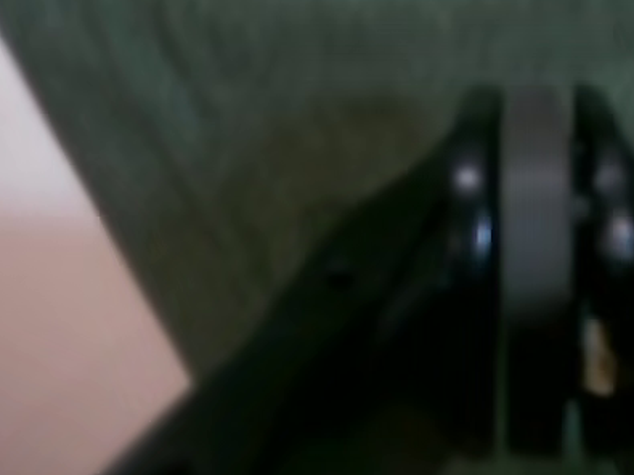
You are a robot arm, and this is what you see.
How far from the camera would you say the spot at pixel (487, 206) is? 97 mm
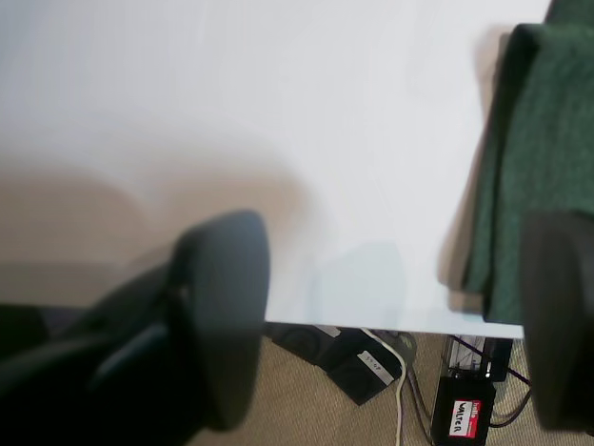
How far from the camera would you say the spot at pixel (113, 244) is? 174 mm
